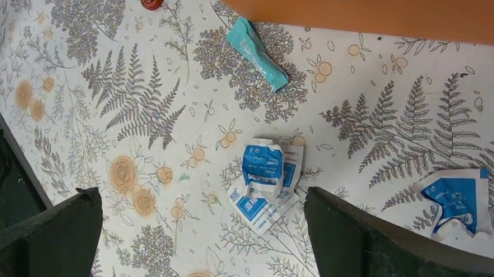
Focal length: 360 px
Q1. What's the lateral misalignment of the small blue-and-white packet seen at (454,187) relative to the jaws (meters)? Positive means right.
A1. +0.161

Q2. What's the forward offset of the small blue-and-white packet seen at (454,187) from the fingertips along the tool axis (meters)?
A2. 0.045

